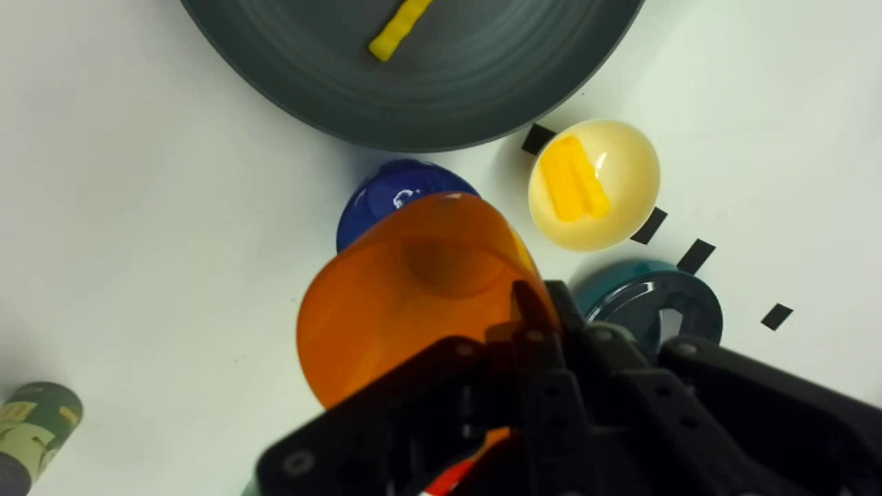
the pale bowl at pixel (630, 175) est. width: 0.08 meters.
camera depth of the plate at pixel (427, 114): 0.29 meters.
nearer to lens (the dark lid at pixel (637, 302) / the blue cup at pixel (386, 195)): The blue cup.
